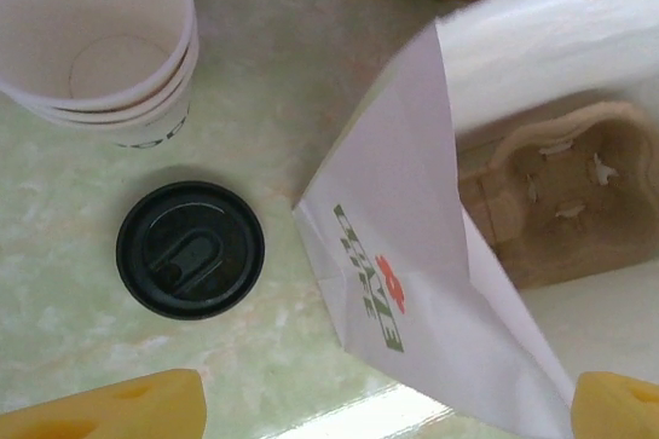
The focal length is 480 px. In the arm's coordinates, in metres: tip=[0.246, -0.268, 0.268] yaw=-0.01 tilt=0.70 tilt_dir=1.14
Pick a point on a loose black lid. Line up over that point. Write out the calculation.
Loose black lid: at (190, 248)
Going straight down, the gripper lands at: (272, 297)
Error right in the image: about -0.054 m
Error up in the image: about 0.031 m
Image right, in the arm's axes = (cos(yaw), sin(yaw)) = (cos(-0.01), sin(-0.01)) = (1.000, -0.010)
Image up, in the arm's axes = (-sin(yaw), cos(yaw)) = (0.010, 1.000)
Move = error right * image right + error up * image up = -0.054 * (1.000, -0.010) + 0.031 * (0.010, 1.000) = (-0.054, 0.032) m
Goal = tip + move = (0.246, -0.268) + (-0.054, 0.032) = (0.192, -0.236) m
Length of the move = sqrt((-0.054)^2 + 0.032^2) = 0.063 m
Lined up before the move (within 0.02 m)? 0.063 >= 0.02, so no
